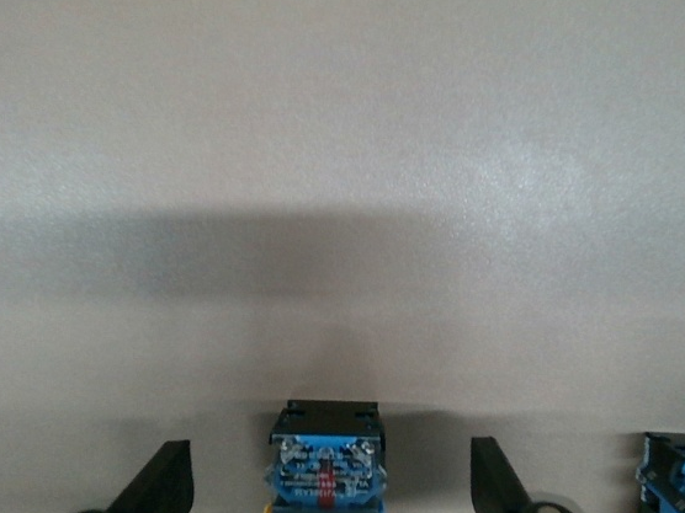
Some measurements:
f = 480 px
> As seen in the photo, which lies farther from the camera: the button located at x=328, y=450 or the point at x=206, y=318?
the point at x=206, y=318
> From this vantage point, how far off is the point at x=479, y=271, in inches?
6.1 inches
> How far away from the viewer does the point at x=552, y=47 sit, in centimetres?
14.8 centimetres
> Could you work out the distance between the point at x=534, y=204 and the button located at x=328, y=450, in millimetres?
100 millimetres
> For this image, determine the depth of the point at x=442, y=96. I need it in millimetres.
152 millimetres
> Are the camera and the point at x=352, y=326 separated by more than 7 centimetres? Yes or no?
yes
